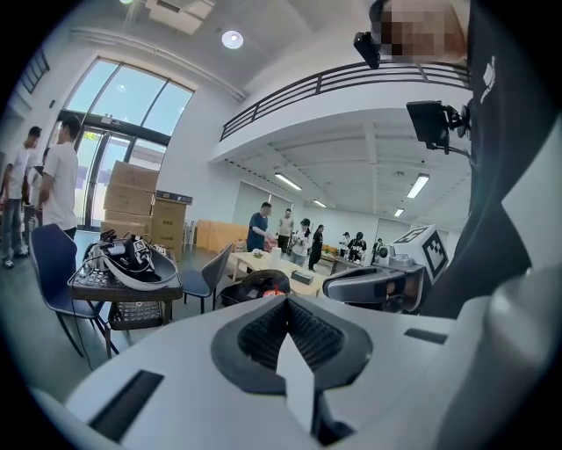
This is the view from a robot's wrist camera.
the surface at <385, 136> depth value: 136 centimeters
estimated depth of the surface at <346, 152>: 207 centimeters
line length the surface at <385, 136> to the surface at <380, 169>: 97 centimeters
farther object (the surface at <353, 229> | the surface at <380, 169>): the surface at <353, 229>
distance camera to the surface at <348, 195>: 417 centimeters
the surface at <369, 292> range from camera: 14 centimeters
